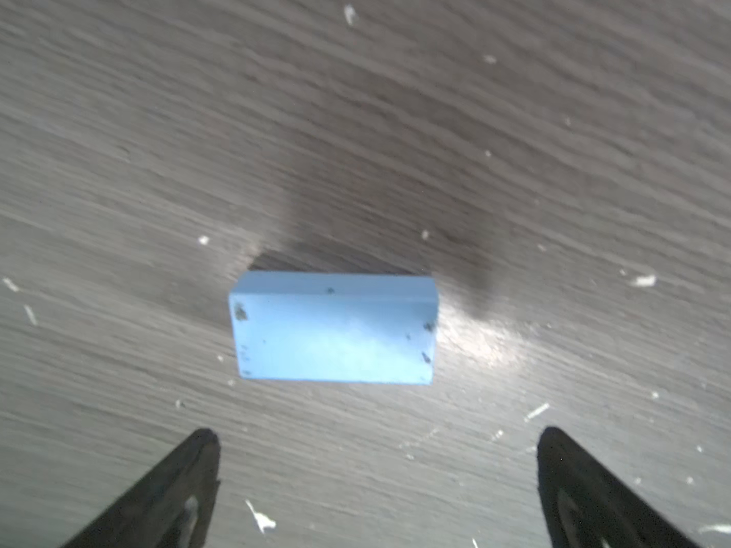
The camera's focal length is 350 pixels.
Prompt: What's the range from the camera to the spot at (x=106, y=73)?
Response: 89 millimeters

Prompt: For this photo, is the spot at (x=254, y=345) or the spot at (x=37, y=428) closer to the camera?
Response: the spot at (x=254, y=345)

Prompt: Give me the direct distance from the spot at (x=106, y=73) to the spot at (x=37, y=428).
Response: 134 millimeters

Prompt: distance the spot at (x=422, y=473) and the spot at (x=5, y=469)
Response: 175 millimeters

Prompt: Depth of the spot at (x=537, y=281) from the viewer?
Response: 111 millimeters

